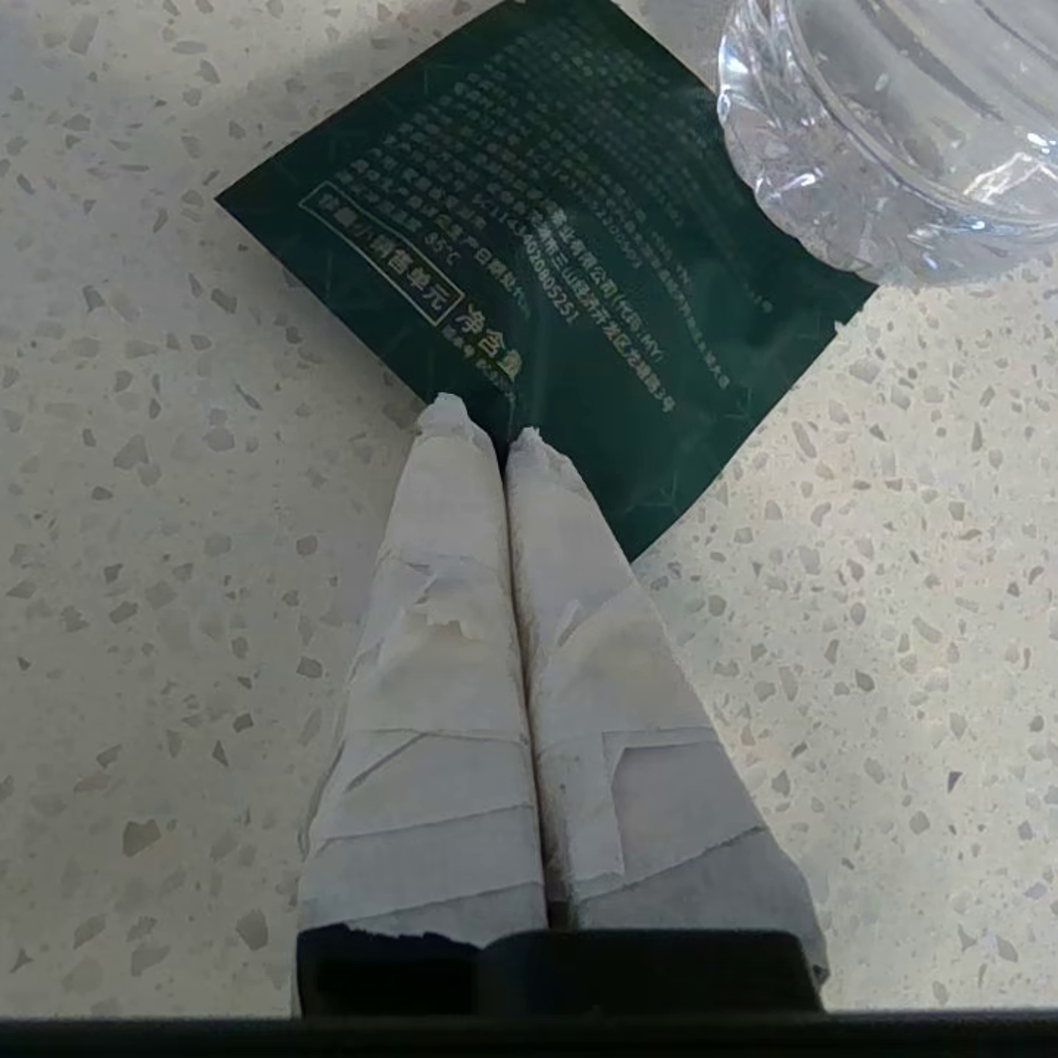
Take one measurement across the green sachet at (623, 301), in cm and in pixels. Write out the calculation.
Real span: about 7.5 cm
Opposite edges: (390, 75), (755, 429)
Span in pixels = sqrt((755 - 390)^2 + (429 - 75)^2) = 508 px
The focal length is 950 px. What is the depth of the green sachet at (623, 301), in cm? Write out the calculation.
Distance = focal length * real span / span in pixels = 950 * 7.5 / 508 = 14.0 cm
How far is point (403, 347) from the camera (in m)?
0.125
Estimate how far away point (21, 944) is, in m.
0.102
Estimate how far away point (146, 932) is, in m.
0.105
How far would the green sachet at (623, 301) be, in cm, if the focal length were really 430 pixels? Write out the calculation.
Distance = focal length * real span / span in pixels = 430 * 7.5 / 508 = 6.3 cm
